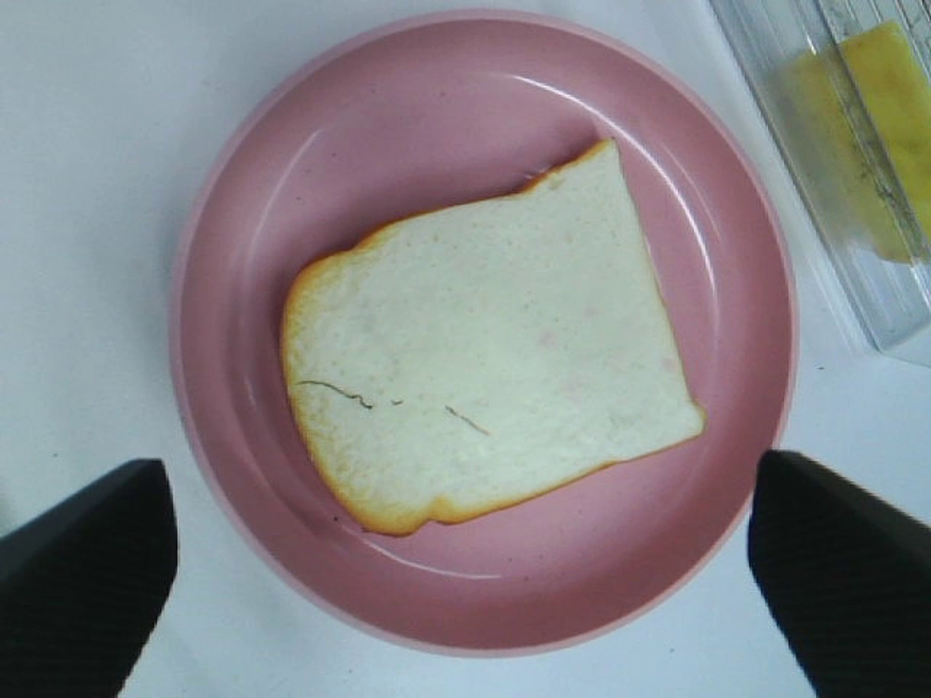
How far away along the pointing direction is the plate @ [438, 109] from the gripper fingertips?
154 millimeters.
